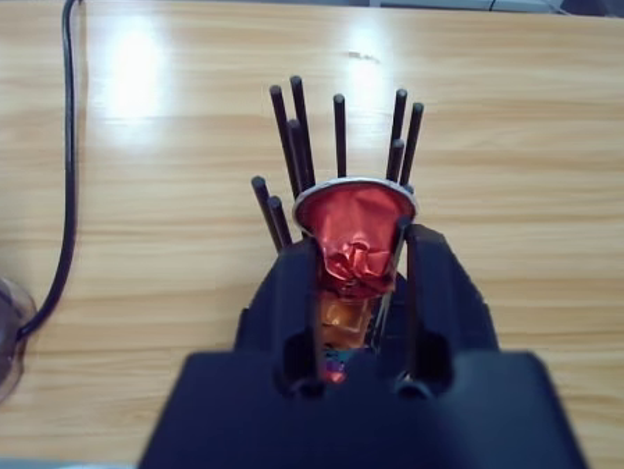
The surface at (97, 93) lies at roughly 16.0 inches from the camera.
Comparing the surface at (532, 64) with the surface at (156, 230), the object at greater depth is the surface at (532, 64).
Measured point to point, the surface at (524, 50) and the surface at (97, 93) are 16.8 inches apart.
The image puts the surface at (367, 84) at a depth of 16.1 inches.
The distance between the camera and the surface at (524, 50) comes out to 16.9 inches.
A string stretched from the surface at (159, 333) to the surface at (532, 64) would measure 17.2 inches.
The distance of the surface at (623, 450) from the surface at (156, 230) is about 14.8 inches.
